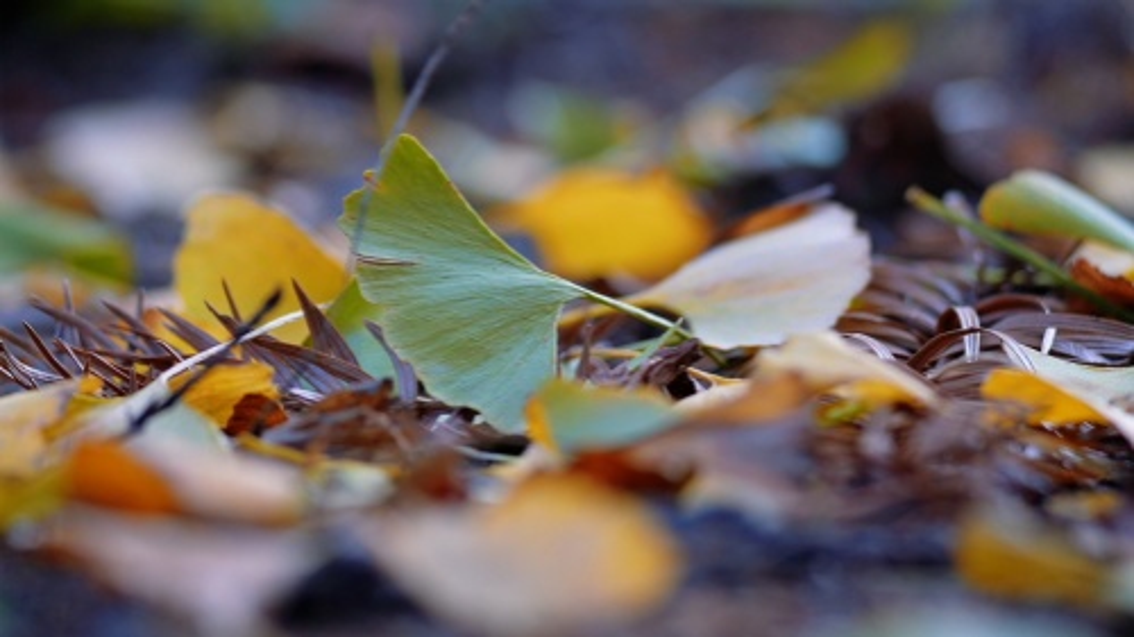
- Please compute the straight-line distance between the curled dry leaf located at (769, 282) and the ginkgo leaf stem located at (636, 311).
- Roughly 3.7 centimetres
